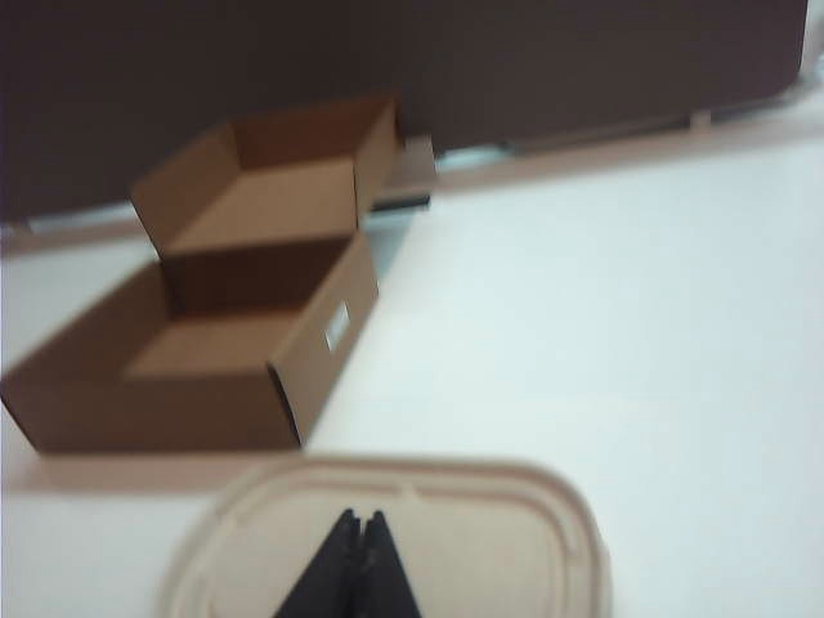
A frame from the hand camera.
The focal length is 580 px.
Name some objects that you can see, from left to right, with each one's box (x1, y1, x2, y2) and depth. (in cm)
brown cardboard box: [1, 97, 398, 452]; 52.4 cm
beige oval tray: [166, 456, 610, 618]; 27.5 cm

